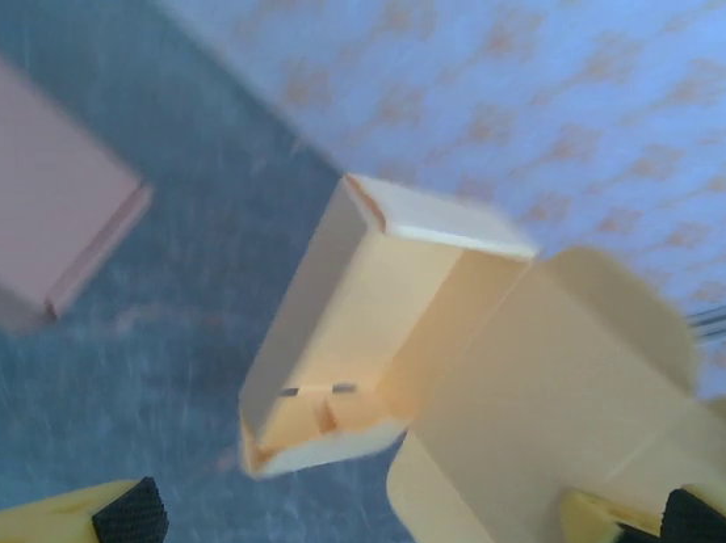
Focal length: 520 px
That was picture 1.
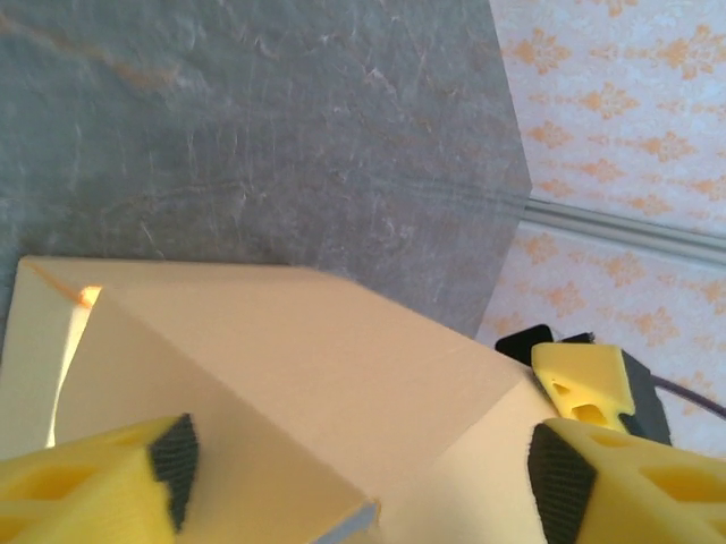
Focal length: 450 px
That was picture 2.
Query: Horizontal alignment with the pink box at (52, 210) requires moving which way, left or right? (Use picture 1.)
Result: With respect to the fingers, the pink box at (52, 210) is located on the left.
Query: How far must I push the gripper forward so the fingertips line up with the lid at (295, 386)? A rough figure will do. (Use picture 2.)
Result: Depth-wise, along the approach, the lid at (295, 386) lies in front of the fingers by 2 centimeters.
